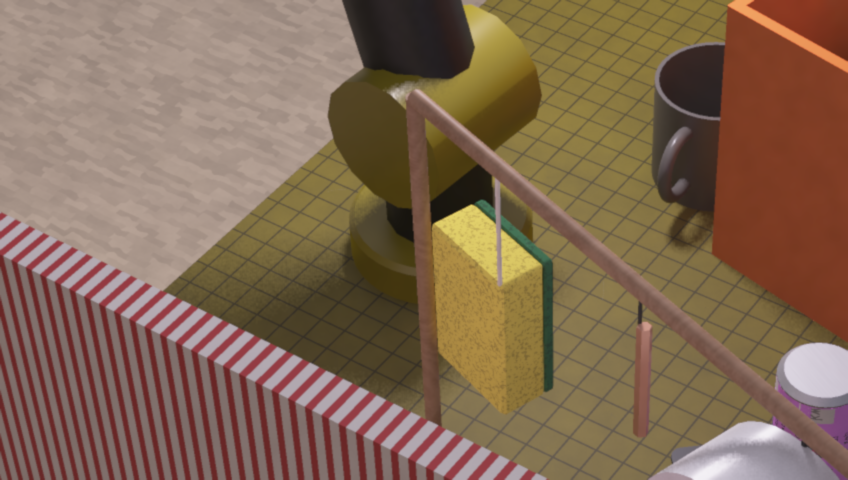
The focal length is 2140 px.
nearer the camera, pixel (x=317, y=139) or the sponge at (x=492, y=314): sponge at (x=492, y=314)
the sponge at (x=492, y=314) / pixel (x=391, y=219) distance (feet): 1.3
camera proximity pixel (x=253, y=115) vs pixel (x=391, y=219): pixel (x=391, y=219)
